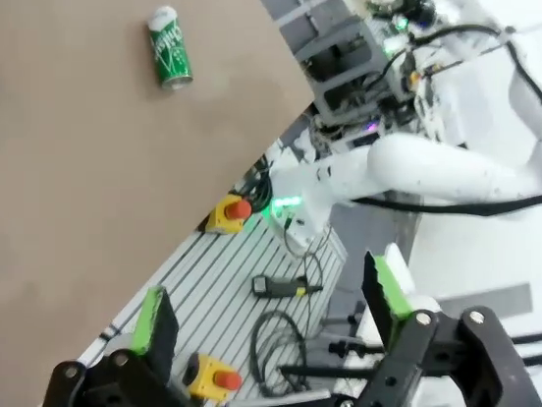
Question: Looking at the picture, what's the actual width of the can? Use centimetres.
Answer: About 4.9 centimetres.

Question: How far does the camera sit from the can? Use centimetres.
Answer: Maybe 52.8 centimetres.

